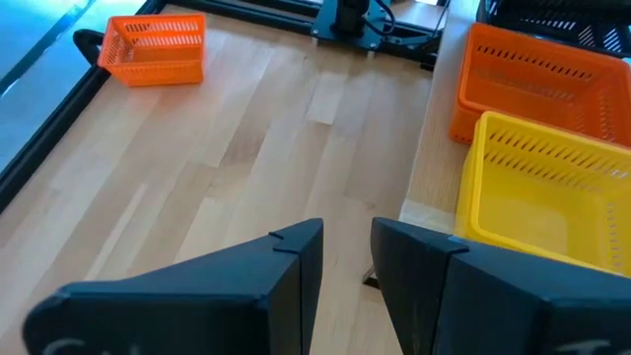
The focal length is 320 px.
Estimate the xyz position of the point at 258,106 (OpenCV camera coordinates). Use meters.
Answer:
(-0.100, -0.125, 0.540)

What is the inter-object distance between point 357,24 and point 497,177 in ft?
1.338

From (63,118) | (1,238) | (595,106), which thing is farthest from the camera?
(63,118)

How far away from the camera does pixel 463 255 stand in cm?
5.9

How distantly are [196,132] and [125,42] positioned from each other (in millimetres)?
224

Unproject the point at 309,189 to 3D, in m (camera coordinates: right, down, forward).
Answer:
(-0.013, 0.015, 0.472)

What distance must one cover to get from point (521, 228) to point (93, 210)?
51.6 cm

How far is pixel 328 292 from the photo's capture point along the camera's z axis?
0.406m

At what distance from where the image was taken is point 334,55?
1.995 ft

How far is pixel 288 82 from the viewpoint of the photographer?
1.871 feet

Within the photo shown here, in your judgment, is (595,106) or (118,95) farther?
(118,95)

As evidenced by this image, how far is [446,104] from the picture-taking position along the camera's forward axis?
0.371m

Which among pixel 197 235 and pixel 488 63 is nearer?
pixel 488 63

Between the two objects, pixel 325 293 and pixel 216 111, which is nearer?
pixel 325 293

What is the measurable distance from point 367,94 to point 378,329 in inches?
15.02

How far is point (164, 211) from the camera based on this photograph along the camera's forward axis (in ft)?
1.450

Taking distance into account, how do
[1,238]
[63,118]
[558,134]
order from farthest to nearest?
[63,118], [1,238], [558,134]

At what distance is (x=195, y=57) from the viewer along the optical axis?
0.579 m

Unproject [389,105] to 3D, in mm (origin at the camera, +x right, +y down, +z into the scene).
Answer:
(127, -131, 561)

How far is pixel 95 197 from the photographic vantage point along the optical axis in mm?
445

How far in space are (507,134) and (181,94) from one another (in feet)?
1.606

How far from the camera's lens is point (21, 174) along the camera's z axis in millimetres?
441

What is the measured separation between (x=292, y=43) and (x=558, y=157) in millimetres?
491
